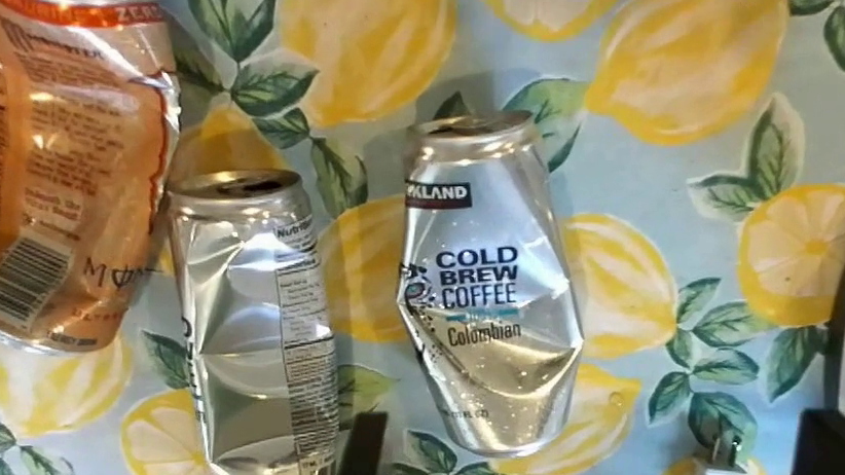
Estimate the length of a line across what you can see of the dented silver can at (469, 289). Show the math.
True size ~ 7.5 cm
Edges: (398, 306), (566, 268)
Size in the image = sqrt((566 - 398)**2 + (306 - 268)**2) = 172 px
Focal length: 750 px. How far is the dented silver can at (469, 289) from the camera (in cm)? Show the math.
Depth = focal length * true size / size in the image = 750 * 7.5 / 172 = 32.7 cm
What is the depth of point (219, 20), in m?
0.306
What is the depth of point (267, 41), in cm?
31.1
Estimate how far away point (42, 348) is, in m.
0.307
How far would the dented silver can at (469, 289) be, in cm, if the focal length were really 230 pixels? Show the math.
Depth = focal length * true size / size in the image = 230 * 7.5 / 172 = 10.0 cm
